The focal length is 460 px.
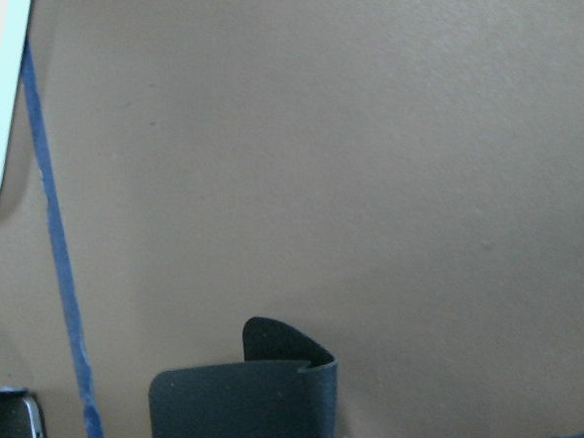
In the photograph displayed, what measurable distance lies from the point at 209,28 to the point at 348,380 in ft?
0.605

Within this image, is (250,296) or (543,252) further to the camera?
(250,296)

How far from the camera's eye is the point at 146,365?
0.222 metres

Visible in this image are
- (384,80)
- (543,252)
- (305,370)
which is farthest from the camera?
(384,80)

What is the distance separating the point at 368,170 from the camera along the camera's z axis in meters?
0.200

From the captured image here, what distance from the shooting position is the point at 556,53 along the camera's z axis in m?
0.182

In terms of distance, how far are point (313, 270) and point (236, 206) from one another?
49 millimetres

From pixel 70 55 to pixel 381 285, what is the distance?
0.717 ft

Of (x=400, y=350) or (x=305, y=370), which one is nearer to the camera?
(x=305, y=370)

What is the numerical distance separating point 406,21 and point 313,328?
0.141 m

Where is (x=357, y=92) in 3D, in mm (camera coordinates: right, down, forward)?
(30, -57, 206)

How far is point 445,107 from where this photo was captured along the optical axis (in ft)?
0.633

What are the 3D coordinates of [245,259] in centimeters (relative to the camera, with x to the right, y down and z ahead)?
(-2.1, 1.9, 21.3)

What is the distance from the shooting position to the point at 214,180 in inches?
8.81

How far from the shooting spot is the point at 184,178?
9.03 inches

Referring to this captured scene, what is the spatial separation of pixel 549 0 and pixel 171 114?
17.7cm

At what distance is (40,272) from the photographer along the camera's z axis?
25.1 cm

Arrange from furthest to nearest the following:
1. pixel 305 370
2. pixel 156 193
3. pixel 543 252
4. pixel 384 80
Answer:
pixel 156 193
pixel 384 80
pixel 543 252
pixel 305 370

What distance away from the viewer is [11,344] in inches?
9.88

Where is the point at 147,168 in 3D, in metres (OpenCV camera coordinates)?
(-0.075, -0.026, 0.237)

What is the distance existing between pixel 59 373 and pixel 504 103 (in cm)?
24.9

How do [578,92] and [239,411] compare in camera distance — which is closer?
[239,411]

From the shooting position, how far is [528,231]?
17.7 centimetres
